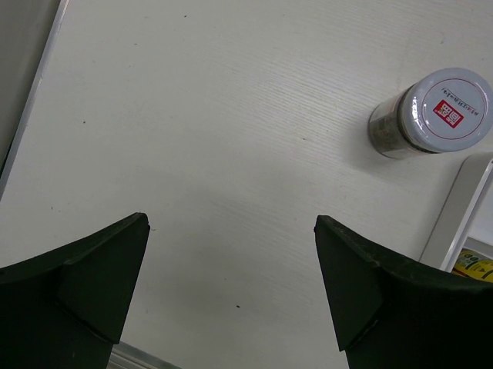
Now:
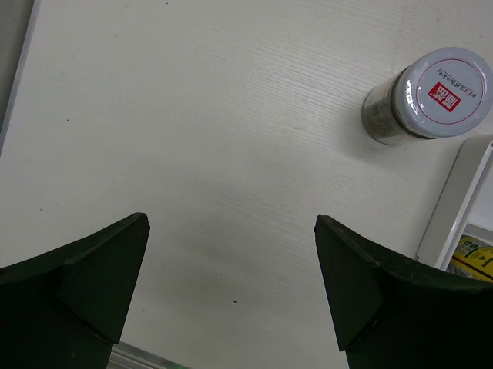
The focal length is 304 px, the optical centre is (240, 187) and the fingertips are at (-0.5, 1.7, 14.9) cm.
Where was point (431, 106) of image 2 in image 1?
[435, 122]
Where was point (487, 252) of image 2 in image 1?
[486, 265]
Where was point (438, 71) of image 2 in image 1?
[443, 90]
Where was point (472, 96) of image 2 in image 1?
[474, 114]
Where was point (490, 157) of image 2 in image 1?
[490, 173]
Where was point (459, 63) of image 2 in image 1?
[462, 83]
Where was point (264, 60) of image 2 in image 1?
[276, 73]
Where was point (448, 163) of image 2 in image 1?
[450, 178]
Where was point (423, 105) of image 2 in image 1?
[428, 121]
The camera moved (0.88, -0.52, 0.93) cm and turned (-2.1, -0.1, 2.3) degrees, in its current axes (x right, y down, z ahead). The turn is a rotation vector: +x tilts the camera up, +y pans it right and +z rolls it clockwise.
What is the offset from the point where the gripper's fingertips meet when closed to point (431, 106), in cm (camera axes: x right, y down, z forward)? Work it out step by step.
Same point in image 1: (435, 122)
Lens distortion: small
With the camera's turn undone = (435, 122) rotated by (2.1, 0.1, -2.3) degrees = (435, 102)
Parallax in x = 435 - 431 = 4 px, too small to triangulate
Estimated depth: about 20.8 cm
Right of the camera: about 13.3 cm
Down from the camera: about -5.6 cm
From the fingertips = (right, down, depth) - fingertips = (13.3, -5.6, 20.8) - (-0.5, 1.7, 14.9) = (13.8, -7.3, 5.9) cm
Would closing now pinch that exact spot? no
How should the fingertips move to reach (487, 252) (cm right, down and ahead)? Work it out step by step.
Same point in image 1: (486, 265)
Lens distortion: small
With the camera's turn undone = (486, 265) rotated by (2.1, 0.1, -2.3) degrees = (488, 243)
Parallax in y = 243 - 252 = -9 px, too small to triangulate
Estimated depth: about 24.7 cm
Right of the camera: about 20.4 cm
Down from the camera: about 5.4 cm
From the fingertips = (right, down, depth) - fingertips = (20.4, 5.4, 24.7) - (-0.5, 1.7, 14.9) = (20.9, 3.7, 9.8) cm
Would closing now pinch that exact spot? no
